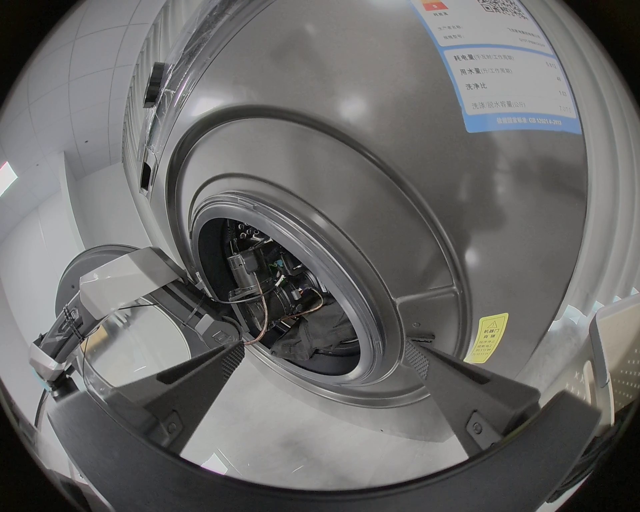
- Tell me how far into the scene the spot at 340,236 sits, measured from the camera. Report lengths in centimetres.
- approx. 10.2 centimeters
- Tell me how far into the scene the spot at 212,127 sits, measured from the camera. Report lengths in centimetres.
- approx. 9.6 centimeters
- Tell me how far into the scene the spot at 425,326 sits, measured from the camera. Report lengths in centimetres.
- approx. 10.1 centimeters
- Tell me how far into the scene the spot at 345,305 sits, measured from the camera. Report lengths in centimetres.
- approx. 12.5 centimeters
- Tell me how far into the scene the spot at 359,283 sits, measured from the camera. Report lengths in centimetres.
- approx. 11.3 centimeters
